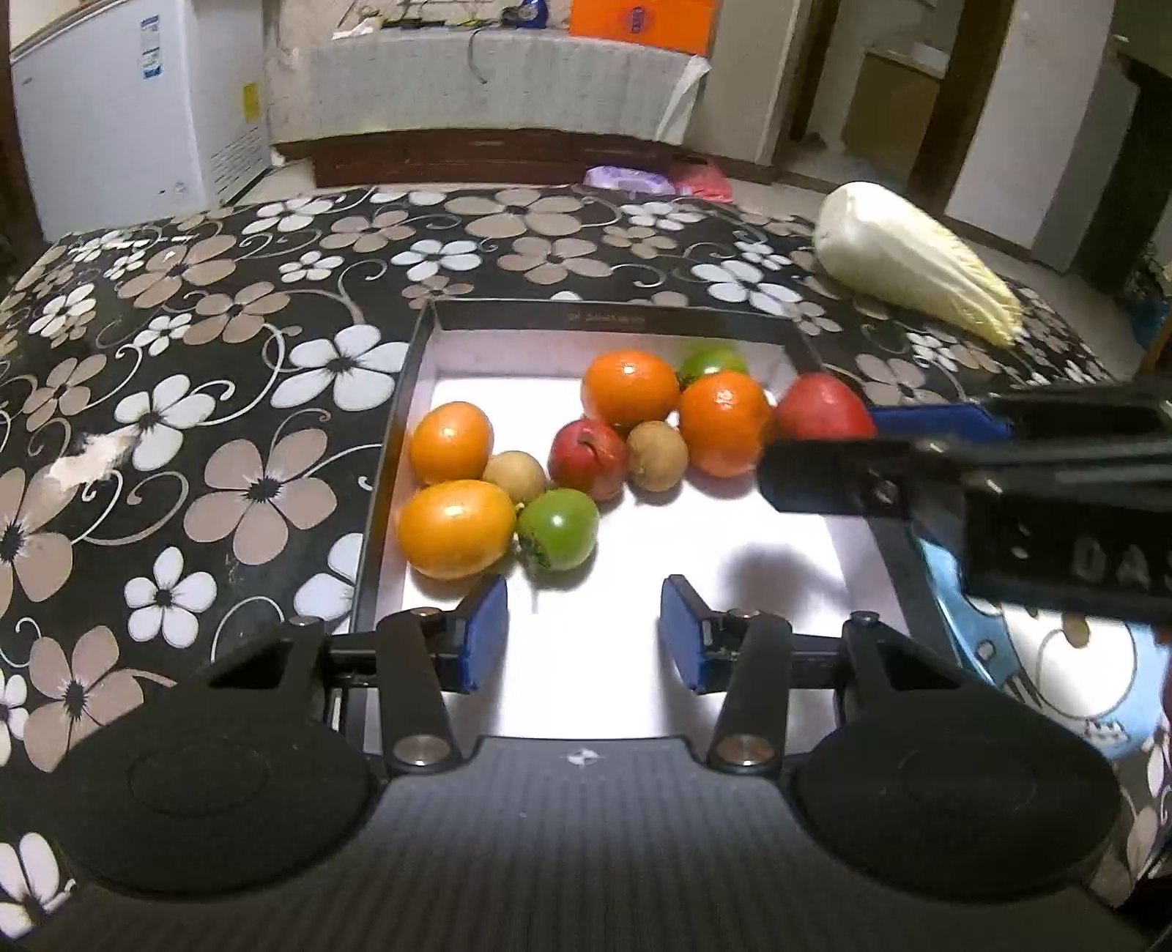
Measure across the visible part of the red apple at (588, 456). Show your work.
Actual size ≈ 2.9 cm
Endpoints: (552, 442), (625, 472)
Apparent size = sqrt((625 - 552)^2 + (472 - 442)^2) = 79 px
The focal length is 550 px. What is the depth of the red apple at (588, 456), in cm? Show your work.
Depth = focal length * actual size / apparent size = 550 * 2.9 / 79 = 20.2 cm
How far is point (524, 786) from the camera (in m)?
0.05
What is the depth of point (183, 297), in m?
0.28
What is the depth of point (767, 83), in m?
1.64
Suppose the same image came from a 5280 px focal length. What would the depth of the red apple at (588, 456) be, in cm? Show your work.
Depth = focal length * actual size / apparent size = 5280 * 2.9 / 79 = 193.8 cm
